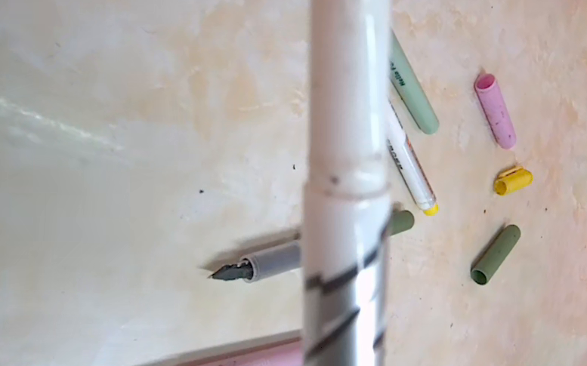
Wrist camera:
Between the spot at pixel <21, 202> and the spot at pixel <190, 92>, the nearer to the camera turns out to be the spot at pixel <21, 202>.
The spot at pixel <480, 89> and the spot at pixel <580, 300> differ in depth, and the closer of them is the spot at pixel <480, 89>.
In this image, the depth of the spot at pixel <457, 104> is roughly 29.6 centimeters.
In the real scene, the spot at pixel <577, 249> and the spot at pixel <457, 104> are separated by 31.6 centimeters, point to point.
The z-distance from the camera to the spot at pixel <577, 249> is 51.1 centimeters.
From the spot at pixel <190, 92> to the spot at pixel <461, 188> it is 20.1 centimeters.
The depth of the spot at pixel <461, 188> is 31.4 centimeters.
